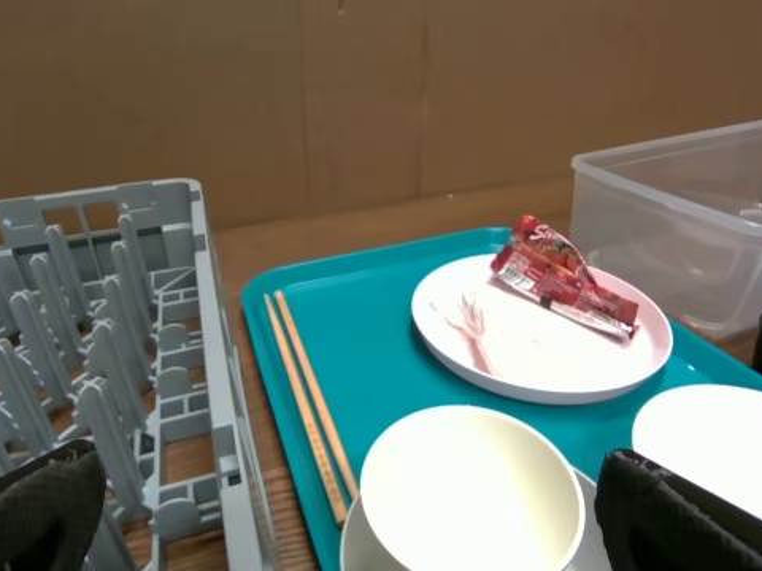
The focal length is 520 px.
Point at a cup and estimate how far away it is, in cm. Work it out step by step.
Location: (470, 482)
Edge pixels: (361, 488), (581, 488)
Span in the image = 581 - 361 = 220 px
Physical span ~ 7.6 cm
Distance = focal length * physical span / span in the image = 520 * 7.6 / 220 = 18.0 cm
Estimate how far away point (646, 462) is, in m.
0.085
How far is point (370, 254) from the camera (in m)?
0.498
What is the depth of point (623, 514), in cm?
8.7
